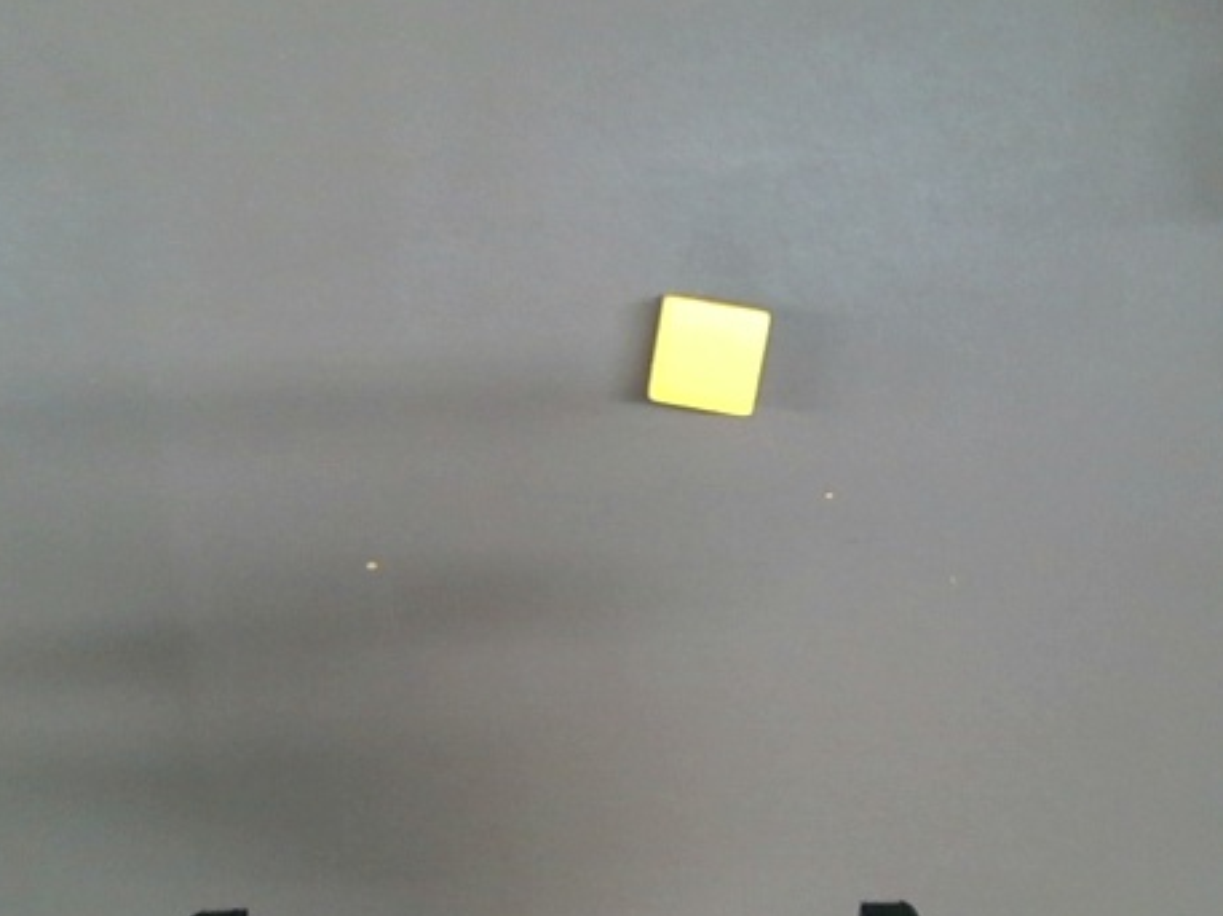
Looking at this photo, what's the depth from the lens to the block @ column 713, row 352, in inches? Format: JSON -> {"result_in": 19.1}
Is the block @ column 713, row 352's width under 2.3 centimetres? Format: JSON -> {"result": false}
